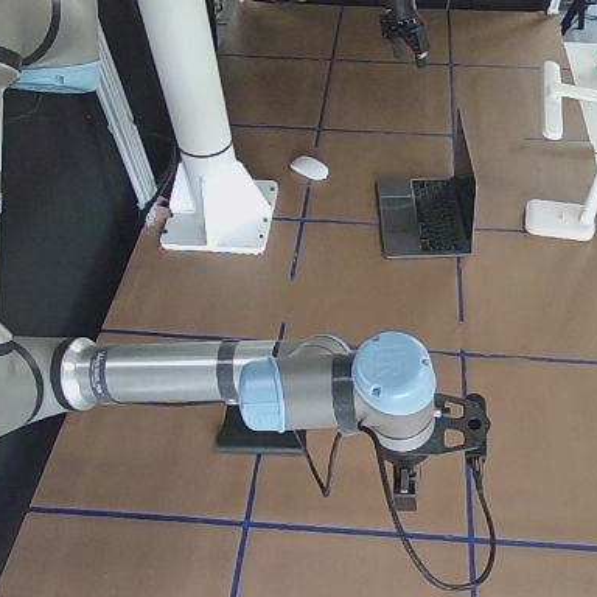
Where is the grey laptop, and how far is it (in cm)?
(436, 215), 149.5 cm
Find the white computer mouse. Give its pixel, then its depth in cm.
(313, 168), 157.0 cm
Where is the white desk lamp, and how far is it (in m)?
(543, 219), 1.454 m
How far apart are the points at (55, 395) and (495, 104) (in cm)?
160.2
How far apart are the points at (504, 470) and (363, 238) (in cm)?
68.3
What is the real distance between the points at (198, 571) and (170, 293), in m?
0.655
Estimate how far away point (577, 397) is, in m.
1.183
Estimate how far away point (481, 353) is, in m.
1.244
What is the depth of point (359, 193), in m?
1.550
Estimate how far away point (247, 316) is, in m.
1.301
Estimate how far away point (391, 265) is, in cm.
139.7
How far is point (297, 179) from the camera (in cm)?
157.8
